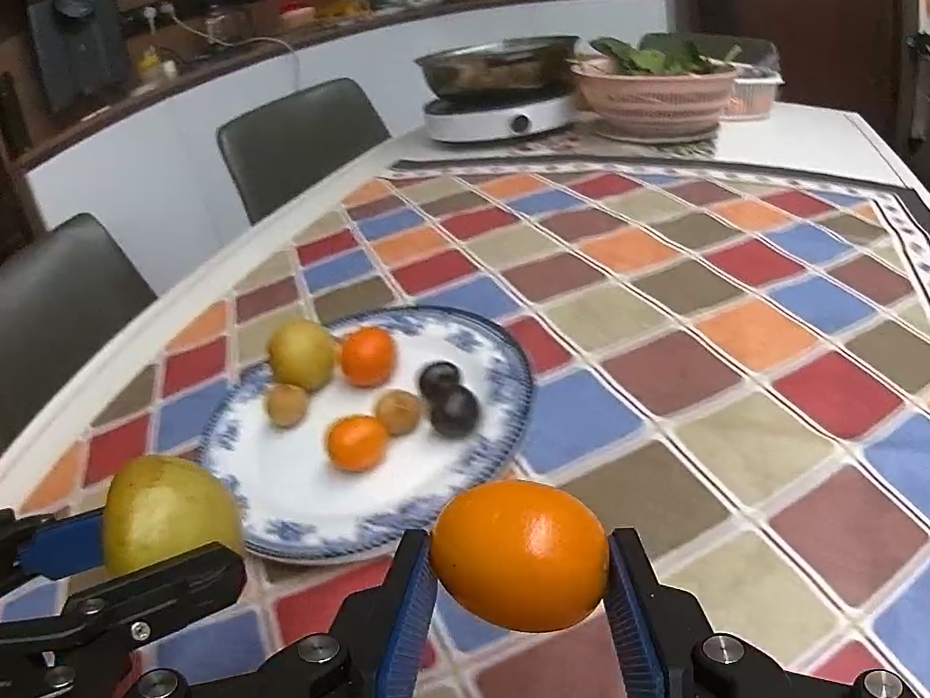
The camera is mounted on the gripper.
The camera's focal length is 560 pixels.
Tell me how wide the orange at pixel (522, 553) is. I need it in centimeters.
About 3.6 cm across.
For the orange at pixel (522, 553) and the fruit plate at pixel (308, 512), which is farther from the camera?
I think the fruit plate.
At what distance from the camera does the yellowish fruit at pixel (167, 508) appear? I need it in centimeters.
12.9 cm or so.
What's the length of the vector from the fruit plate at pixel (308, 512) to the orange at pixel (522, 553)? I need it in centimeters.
The distance is about 21.2 cm.
